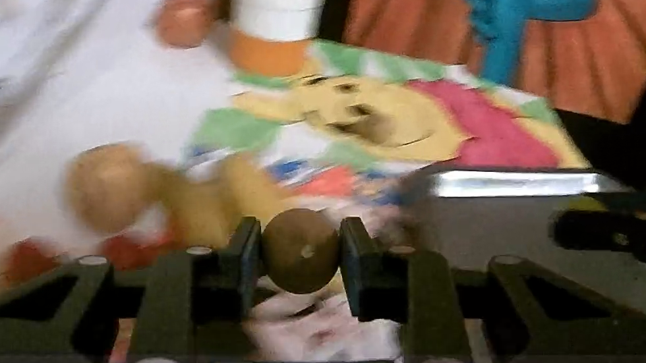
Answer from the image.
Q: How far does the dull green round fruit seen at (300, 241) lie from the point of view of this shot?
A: 12.6 centimeters
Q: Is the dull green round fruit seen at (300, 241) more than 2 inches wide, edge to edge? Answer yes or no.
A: no
